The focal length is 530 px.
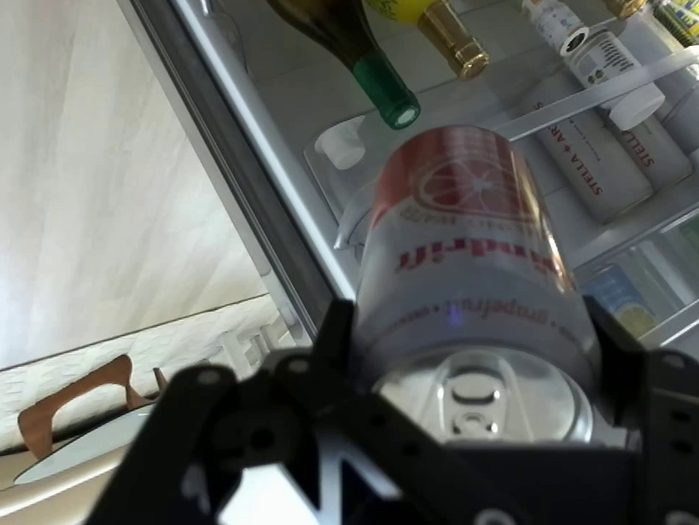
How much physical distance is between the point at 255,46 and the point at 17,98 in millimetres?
1152

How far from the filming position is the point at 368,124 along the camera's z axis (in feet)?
1.363

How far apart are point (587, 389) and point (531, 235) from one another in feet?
0.142

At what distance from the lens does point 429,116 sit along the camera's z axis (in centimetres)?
43.8

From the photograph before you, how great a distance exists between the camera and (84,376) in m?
3.068

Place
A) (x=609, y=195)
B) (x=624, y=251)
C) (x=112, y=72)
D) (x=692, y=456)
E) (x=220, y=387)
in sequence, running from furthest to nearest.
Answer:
1. (x=112, y=72)
2. (x=609, y=195)
3. (x=624, y=251)
4. (x=220, y=387)
5. (x=692, y=456)

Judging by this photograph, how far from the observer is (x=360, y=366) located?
5.35 inches

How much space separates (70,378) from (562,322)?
10.937ft

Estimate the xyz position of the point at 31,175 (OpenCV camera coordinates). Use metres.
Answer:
(-0.943, -0.259, 1.602)

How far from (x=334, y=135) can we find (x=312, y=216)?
0.065 m

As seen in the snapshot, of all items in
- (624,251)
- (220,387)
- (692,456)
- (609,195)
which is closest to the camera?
(692,456)

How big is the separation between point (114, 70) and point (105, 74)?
2.7cm

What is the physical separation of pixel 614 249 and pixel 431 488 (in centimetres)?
41.6

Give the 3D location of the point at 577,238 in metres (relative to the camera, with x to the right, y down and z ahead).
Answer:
(0.222, -0.024, 0.519)

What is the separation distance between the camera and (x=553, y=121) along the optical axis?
431mm

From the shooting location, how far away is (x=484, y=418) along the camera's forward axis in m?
0.131

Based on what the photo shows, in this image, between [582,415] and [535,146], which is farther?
[535,146]

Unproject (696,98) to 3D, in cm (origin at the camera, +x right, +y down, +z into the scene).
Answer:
(33.6, -15.8, 51.3)

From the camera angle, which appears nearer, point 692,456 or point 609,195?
point 692,456

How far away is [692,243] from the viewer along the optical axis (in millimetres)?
437

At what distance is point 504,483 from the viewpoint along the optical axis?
0.087 metres

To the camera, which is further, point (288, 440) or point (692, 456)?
point (288, 440)

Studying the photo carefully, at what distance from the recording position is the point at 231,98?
1.517ft
